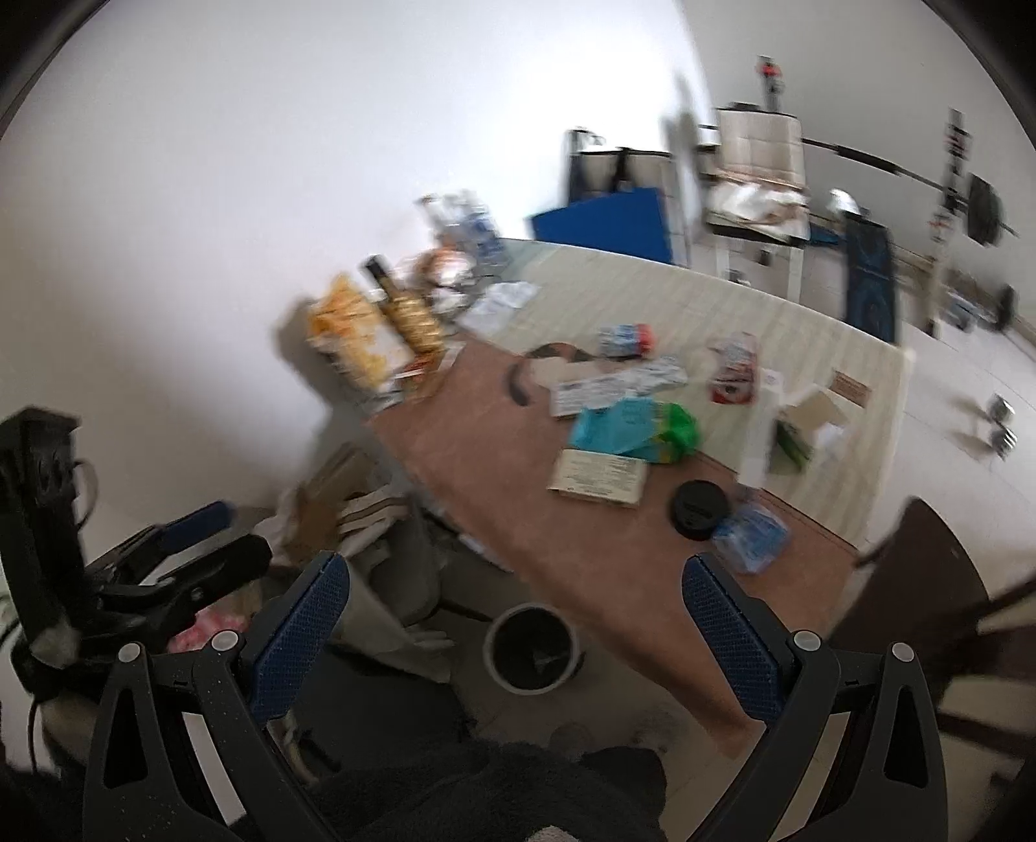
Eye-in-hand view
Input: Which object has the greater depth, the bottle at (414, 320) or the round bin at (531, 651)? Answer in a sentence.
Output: Comparing the round bin at (531, 651) and the bottle at (414, 320), the more distant object is the round bin.
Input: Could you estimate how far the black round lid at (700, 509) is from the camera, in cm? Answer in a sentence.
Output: The camera sees the black round lid at (700, 509) at a depth of 49.7cm.
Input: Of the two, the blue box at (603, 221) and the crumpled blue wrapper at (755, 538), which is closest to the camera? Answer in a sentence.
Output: Of the blue box at (603, 221) and the crumpled blue wrapper at (755, 538), the one in front from the camera's view is the crumpled blue wrapper.
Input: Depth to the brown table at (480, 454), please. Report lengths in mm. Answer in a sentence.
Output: The range from the camera to the brown table at (480, 454) is 702mm.
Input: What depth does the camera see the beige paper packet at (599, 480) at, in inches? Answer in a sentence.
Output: The z-distance from the camera to the beige paper packet at (599, 480) is 23.0in.
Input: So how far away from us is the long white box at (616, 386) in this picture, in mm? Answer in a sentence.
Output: Seen from the camera, the long white box at (616, 386) lies at a depth of 666mm.
